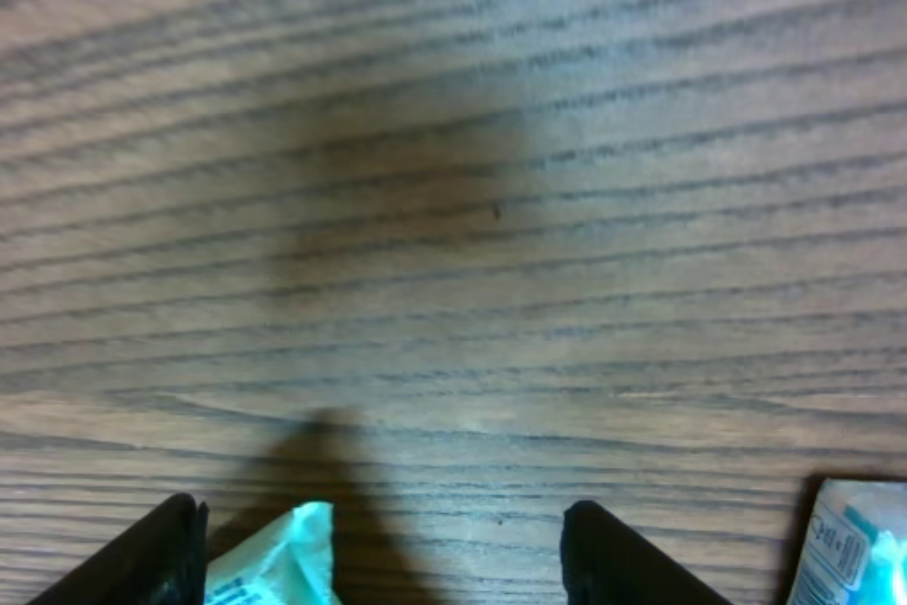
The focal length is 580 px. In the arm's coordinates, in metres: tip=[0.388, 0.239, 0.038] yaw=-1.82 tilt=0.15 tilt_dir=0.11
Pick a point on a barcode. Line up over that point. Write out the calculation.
Barcode: pixel (815, 604)
Where the gripper would land: (407, 413)
Error right in the image ≈ 0.092 m
Error up in the image ≈ -0.036 m
Image right, in the arm's axes = (cos(yaw), sin(yaw)) = (cos(-1.82), sin(-1.82)) = (-0.247, -0.969)
Image up, in the arm's axes = (-sin(yaw), cos(yaw)) = (0.969, -0.247)
Move = error right × image right + error up × image up = 0.092 × (-0.247, -0.969) + (-0.036) × (0.969, -0.247) = (-0.058, -0.080) m
Goal = tip + move = (0.388, 0.239) + (-0.058, -0.080) = (0.330, 0.159) m
Length of the move = √((-0.058)² + (-0.080)²) = 0.099 m
Already lined up (within 0.02 m)? 0.099 ≥ 0.02, so no
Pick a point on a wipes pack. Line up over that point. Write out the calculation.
Wipes pack: pixel (883, 586)
Where the gripper would land: (407, 413)
Error right in the image ≈ 0.094 m
Error up in the image ≈ -0.020 m
Image right, in the arm's axes = (cos(yaw), sin(yaw)) = (cos(-1.82), sin(-1.82)) = (-0.247, -0.969)
Image up, in the arm's axes = (-sin(yaw), cos(yaw)) = (0.969, -0.247)
Move = error right × image right + error up × image up = 0.094 × (-0.247, -0.969) + (-0.020) × (0.969, -0.247) = (-0.043, -0.086) m
Goal = tip + move = (0.388, 0.239) + (-0.043, -0.086) = (0.345, 0.153) m
Length of the move = √((-0.043)² + (-0.086)²) = 0.096 m
Already lined up (within 0.02 m)? 0.096 ≥ 0.02, so no
